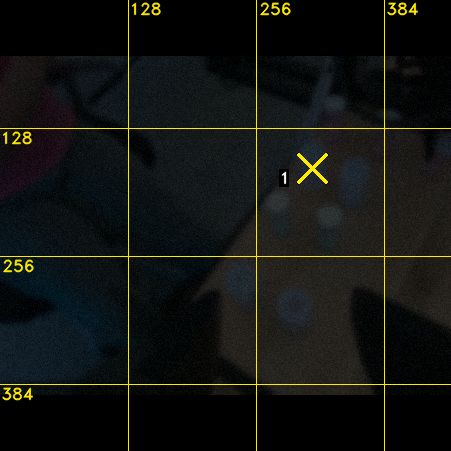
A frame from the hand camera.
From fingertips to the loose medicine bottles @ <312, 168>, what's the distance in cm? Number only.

34

